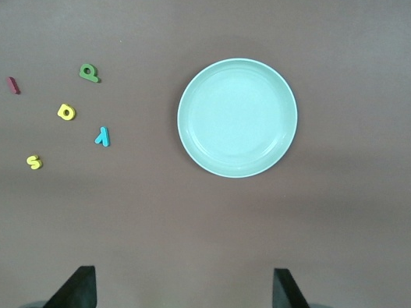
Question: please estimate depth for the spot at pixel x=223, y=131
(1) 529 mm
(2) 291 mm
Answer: (1)

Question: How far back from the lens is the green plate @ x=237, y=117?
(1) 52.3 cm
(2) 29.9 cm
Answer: (1)

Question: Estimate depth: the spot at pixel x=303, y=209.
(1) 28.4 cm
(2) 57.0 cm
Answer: (2)

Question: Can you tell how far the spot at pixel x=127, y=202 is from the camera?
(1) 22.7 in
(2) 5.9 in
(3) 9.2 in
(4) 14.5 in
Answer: (1)

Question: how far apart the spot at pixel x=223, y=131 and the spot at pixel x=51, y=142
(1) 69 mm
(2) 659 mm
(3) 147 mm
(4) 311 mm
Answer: (4)

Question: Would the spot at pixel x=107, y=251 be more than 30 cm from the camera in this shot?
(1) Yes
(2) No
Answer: (1)

